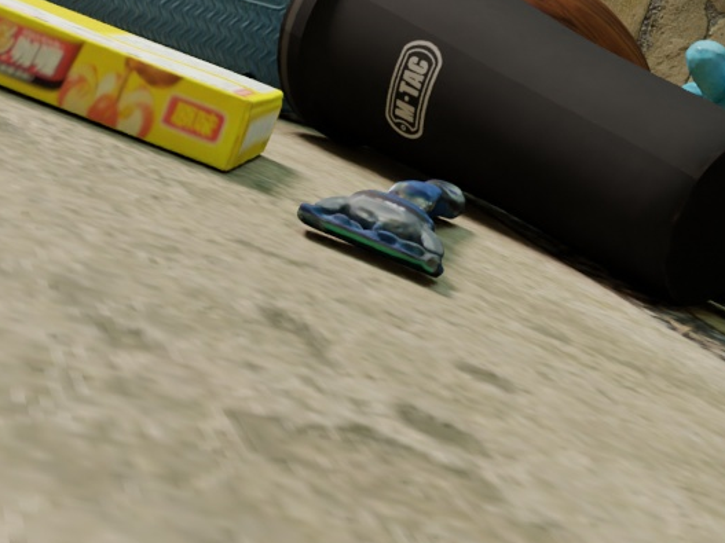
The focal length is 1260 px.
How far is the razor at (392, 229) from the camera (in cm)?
40.7
